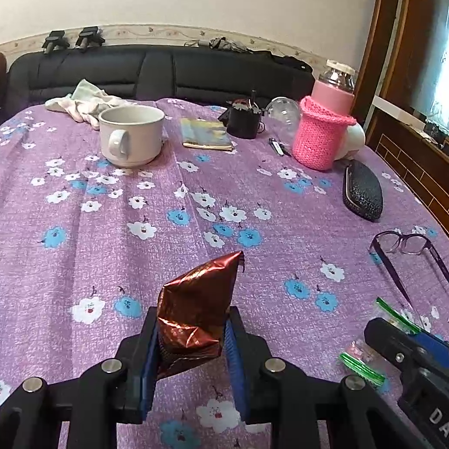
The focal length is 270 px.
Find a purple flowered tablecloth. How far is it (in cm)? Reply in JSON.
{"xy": [108, 256], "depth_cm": 21.7}
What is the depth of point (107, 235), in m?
0.233
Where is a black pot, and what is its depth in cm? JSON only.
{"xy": [243, 120], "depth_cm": 43.7}
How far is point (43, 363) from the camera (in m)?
0.145
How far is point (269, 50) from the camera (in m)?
1.257
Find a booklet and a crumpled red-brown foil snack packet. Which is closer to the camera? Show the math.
Booklet: at (206, 134), depth ≈ 42.3 cm
Crumpled red-brown foil snack packet: at (199, 300), depth ≈ 10.3 cm
Comparison: 10.3 < 42.3
Closer to the camera: crumpled red-brown foil snack packet
